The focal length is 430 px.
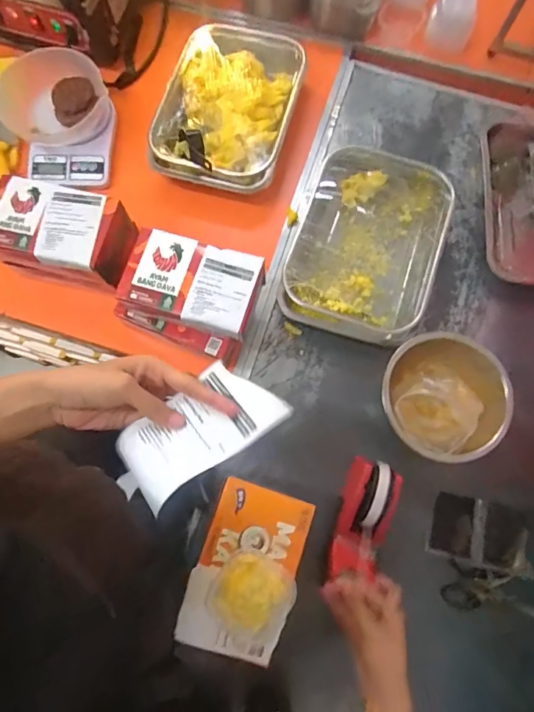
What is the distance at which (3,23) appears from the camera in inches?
30.53

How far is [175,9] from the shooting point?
867 millimetres

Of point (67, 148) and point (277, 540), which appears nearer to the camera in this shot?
point (277, 540)

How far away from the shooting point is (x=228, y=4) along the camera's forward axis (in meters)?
0.87

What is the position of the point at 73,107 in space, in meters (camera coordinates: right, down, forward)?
(-0.324, -0.417, 0.715)

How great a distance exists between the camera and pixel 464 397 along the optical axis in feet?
1.96

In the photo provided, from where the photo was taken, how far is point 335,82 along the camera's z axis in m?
0.80

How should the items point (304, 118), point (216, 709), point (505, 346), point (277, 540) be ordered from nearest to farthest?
point (277, 540)
point (216, 709)
point (505, 346)
point (304, 118)

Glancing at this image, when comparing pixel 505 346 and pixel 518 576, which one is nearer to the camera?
pixel 518 576

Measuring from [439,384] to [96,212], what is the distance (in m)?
0.53

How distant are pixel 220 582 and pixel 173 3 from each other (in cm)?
104.2

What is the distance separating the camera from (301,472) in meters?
0.65

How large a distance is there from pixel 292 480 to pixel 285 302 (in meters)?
0.27

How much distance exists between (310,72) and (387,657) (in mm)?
923

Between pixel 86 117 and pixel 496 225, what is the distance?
72.0 centimetres

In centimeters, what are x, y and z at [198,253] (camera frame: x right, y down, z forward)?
(-9.4, -14.0, 58.1)

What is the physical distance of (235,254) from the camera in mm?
575

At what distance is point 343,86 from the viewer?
31.15 inches

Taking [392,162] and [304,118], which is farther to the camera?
[304,118]

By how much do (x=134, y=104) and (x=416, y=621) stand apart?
3.683 ft

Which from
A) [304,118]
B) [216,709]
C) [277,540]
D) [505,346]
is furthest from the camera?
[304,118]

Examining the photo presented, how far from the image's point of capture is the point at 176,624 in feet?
1.52

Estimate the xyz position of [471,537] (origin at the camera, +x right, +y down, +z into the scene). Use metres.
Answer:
(0.286, 0.253, 0.594)
